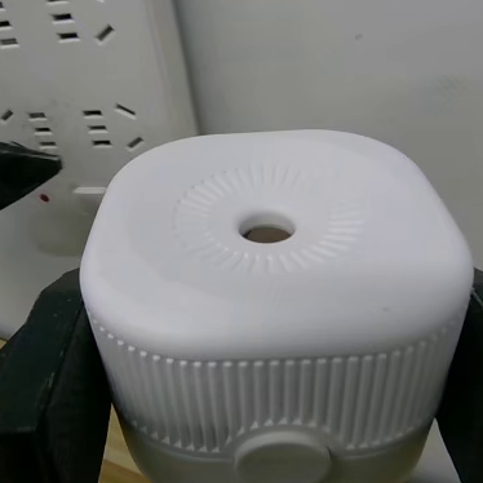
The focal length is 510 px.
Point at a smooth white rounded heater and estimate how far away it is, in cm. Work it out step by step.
Position in the image: (277, 278)
Opposite edges: (91, 320), (461, 320)
Size in the image = 461 − 91 = 370 px
Physical size ≈ 4.8 cm
Depth = focal length × physical size ÷ size in the image = 510 × 4.8 ÷ 370 = 6.6 cm
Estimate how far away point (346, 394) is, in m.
0.06
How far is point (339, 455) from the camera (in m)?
0.07
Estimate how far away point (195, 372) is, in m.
0.06
